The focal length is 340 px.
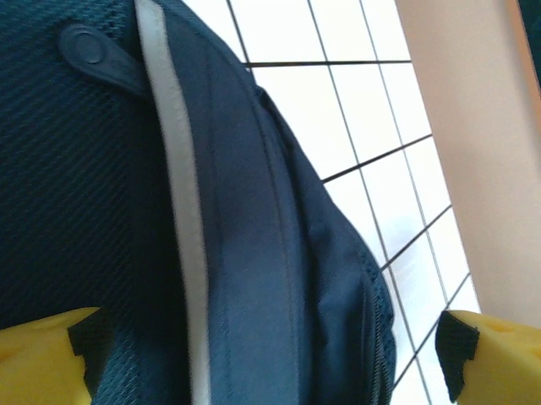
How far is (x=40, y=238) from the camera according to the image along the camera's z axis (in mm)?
90

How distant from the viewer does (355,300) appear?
16.3cm

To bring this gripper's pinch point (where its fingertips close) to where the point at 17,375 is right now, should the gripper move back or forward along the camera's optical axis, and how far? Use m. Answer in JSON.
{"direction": "back", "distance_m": 0.032}

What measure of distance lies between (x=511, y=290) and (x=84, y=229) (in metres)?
0.603

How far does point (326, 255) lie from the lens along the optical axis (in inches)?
6.46

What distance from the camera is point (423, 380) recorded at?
34.1 centimetres

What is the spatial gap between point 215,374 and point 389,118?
0.342 meters

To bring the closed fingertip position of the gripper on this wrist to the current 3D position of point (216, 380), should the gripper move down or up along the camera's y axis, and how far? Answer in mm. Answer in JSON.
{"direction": "down", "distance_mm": 23}

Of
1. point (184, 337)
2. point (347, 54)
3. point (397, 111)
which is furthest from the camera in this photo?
point (397, 111)

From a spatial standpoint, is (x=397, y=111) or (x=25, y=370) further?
(x=397, y=111)

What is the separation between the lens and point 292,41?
0.913ft

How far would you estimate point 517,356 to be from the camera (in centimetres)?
6.6

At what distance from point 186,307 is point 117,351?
0.023 meters

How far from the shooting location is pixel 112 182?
0.334 feet

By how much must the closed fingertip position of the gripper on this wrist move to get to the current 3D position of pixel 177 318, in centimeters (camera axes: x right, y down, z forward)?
(-3.1, 0.3, 1.6)

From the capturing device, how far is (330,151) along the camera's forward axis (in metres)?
0.291

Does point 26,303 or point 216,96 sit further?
point 216,96

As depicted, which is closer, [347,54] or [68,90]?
[68,90]

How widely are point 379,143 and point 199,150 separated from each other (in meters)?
0.281

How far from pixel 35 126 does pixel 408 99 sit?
417 mm

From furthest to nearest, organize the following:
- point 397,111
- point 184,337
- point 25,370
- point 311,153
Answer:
point 397,111 > point 311,153 > point 184,337 > point 25,370

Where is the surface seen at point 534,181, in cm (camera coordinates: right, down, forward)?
(36.2, -3.1, 45.1)

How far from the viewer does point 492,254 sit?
0.505m

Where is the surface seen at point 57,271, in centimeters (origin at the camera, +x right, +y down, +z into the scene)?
(-5.8, 1.8, 9.1)

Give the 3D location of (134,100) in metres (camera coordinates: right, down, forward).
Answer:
(-0.044, -0.034, 0.108)

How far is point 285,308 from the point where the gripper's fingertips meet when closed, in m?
0.032

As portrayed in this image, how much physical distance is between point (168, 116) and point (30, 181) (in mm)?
43
